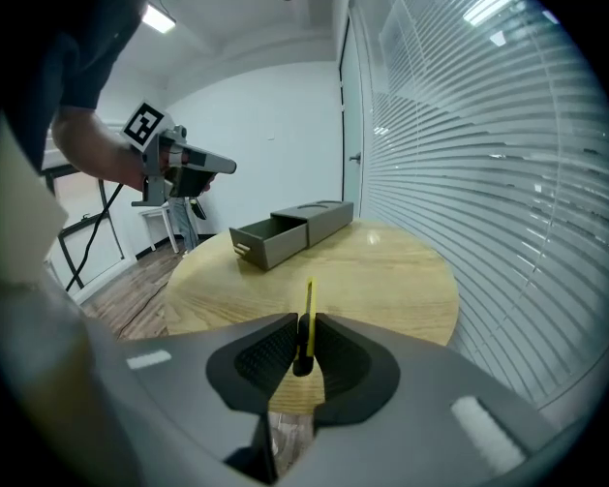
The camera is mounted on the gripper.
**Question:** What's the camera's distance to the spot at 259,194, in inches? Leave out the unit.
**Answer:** 75.7

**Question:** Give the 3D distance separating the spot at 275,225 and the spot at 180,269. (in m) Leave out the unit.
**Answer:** 0.223

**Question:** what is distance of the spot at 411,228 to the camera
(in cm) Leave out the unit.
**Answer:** 41.2

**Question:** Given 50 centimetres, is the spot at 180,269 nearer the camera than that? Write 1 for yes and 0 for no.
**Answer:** 1

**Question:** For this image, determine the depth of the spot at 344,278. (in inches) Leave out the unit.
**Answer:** 8.2

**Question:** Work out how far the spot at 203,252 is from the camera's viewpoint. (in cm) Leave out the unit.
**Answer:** 30.2

